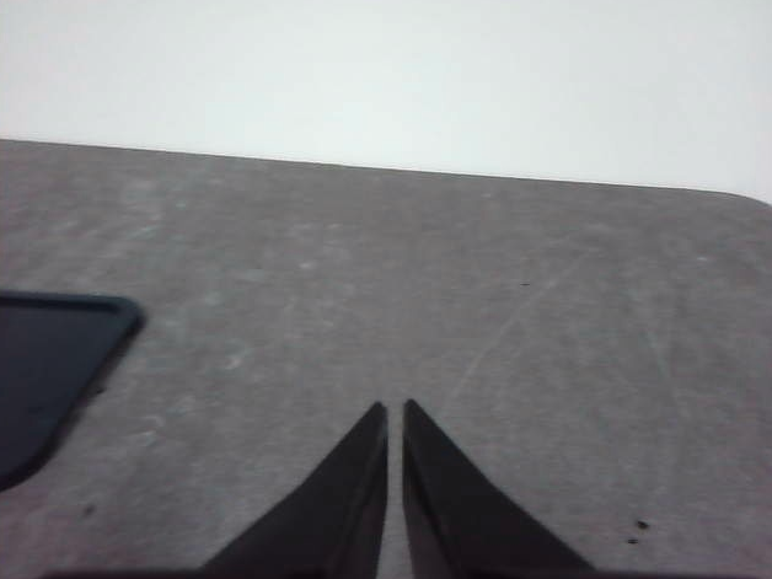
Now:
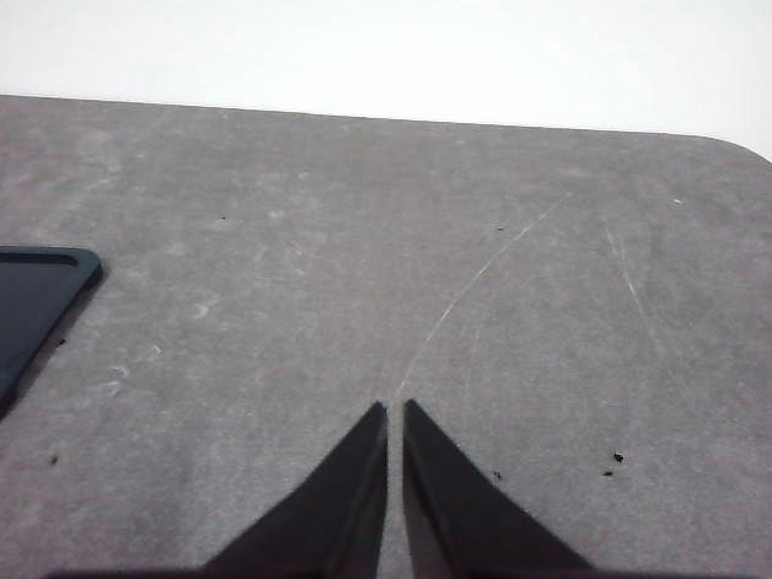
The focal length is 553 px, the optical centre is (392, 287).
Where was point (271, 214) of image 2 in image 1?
[302, 265]
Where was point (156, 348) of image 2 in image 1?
[190, 399]
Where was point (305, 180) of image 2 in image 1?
[335, 231]
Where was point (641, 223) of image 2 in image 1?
[666, 280]
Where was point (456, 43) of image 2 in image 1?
[483, 101]
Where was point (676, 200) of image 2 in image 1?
[702, 259]
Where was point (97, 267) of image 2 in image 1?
[137, 316]
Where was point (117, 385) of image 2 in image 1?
[152, 435]
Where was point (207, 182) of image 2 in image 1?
[242, 232]
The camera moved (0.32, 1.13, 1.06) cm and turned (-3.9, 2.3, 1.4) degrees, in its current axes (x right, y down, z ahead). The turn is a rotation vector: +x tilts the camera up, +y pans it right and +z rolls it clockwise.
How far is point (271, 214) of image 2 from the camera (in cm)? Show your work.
In image 1: (302, 265)
Lens distortion: small
Corrected for the turn = (302, 265) rotated by (3.9, -2.3, -1.4) degrees = (278, 229)
Parallax in y = 229 − 214 = 15 px
Pixels from centre = 229 − 287 = -58 px
Depth = (focal length × move down − pixels from centre × move ahead) / parallax = (553 × 1.13 − (-58) × 1.06) / 15 = (624.89 − (-61.48)) / 15 = 686.37 / 15 = 45.8 cm
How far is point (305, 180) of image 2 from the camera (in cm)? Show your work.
In image 1: (335, 231)
Lens distortion: small
Corrected for the turn = (335, 231) rotated by (3.9, -2.3, -1.4) degrees = (310, 194)
Parallax in y = 194 − 180 = 14 px
Pixels from centre = 194 − 287 = -93 px
Depth = (focal length × move down − pixels from centre × move ahead) / parallax = (553 × 1.13 − (-93) × 1.06) / 14 = (624.89 − (-98.58)) / 14 = 723.47 / 14 = 51.7 cm
